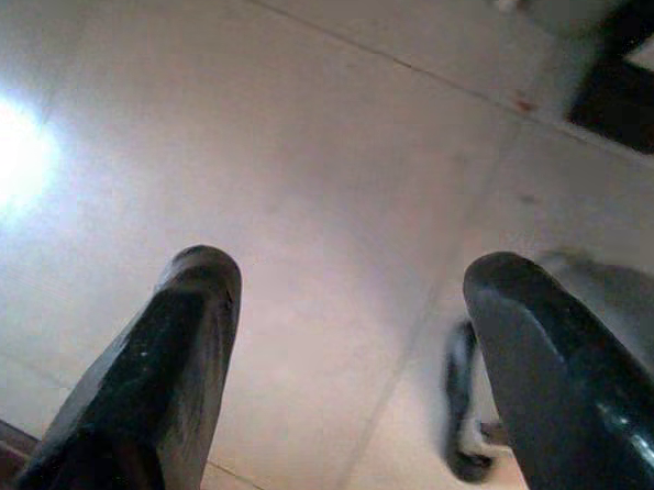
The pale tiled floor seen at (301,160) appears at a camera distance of 55.4 centimetres.
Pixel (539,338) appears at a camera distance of 7.1 centimetres.
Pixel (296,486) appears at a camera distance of 56.6 centimetres.
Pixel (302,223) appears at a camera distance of 55.6 centimetres.
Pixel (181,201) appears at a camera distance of 56.6 centimetres.
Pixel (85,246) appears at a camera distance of 57.8 centimetres.
